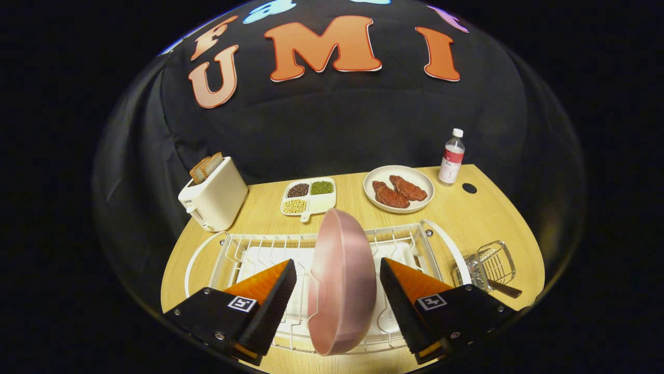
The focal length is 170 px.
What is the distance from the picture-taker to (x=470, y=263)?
0.205 metres

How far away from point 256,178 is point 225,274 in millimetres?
526

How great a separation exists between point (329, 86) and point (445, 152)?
424 millimetres

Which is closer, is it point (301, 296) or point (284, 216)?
point (301, 296)

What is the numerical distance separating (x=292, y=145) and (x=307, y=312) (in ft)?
1.931

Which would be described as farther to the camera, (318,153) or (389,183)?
(318,153)

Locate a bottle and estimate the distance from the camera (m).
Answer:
(452, 157), 0.389 m

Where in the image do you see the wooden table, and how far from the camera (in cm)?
(467,218), 34.4 cm

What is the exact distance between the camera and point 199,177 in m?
0.364

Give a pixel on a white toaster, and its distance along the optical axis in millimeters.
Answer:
[213, 196], 354 millimeters

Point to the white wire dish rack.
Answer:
(238, 254)

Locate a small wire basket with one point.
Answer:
(490,265)

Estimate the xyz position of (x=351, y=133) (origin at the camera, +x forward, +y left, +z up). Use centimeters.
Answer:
(55.7, -5.3, 23.9)

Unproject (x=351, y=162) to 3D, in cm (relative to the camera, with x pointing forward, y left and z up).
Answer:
(63.6, -5.9, 13.7)

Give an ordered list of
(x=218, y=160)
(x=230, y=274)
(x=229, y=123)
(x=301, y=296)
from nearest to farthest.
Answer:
(x=301, y=296) → (x=230, y=274) → (x=218, y=160) → (x=229, y=123)

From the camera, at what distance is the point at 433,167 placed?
0.561 metres

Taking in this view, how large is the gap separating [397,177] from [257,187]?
1.604ft

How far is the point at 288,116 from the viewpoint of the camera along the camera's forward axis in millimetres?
514

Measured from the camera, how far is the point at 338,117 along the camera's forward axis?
516mm

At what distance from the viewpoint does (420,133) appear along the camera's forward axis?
533 mm

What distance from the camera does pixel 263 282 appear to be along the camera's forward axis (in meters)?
0.097

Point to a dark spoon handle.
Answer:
(503, 289)

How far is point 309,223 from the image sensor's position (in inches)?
16.04
